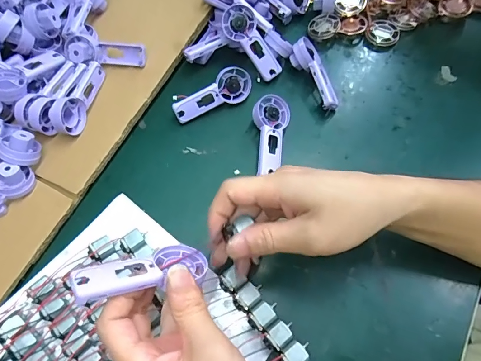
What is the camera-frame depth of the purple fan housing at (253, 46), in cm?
42.3
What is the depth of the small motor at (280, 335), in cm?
31.0
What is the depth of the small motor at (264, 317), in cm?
31.5
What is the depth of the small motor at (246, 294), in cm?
32.1
